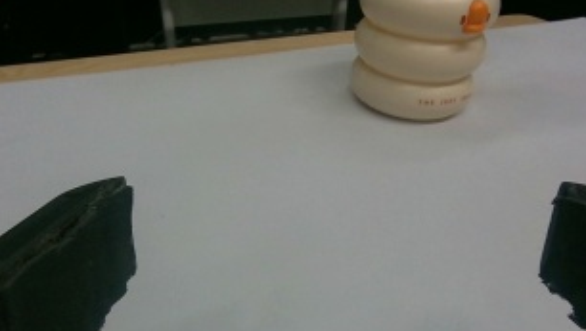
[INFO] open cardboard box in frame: False.
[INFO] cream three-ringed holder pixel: (420, 46)
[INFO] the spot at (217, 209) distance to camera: 24.2 cm.
